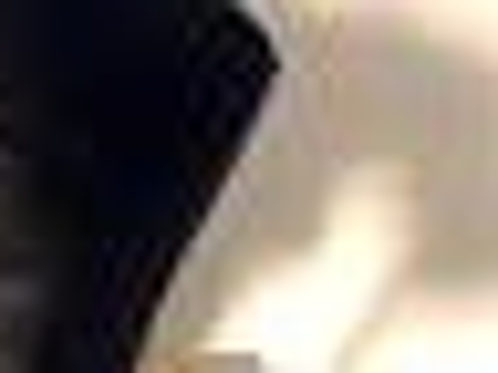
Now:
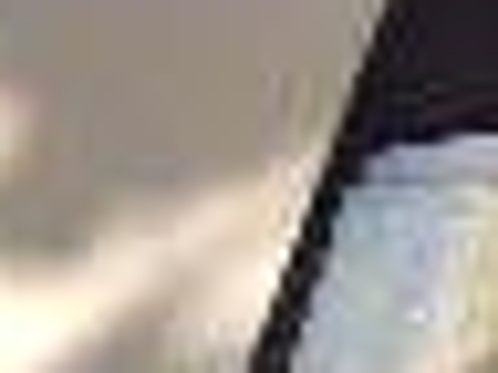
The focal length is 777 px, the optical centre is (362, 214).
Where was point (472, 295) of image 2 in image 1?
out of view
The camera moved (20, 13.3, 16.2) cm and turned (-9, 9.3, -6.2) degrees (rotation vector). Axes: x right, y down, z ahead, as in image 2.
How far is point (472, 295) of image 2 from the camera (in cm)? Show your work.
Same point in image 1: out of view, so can't triangulate
Depth: about 109.4 cm
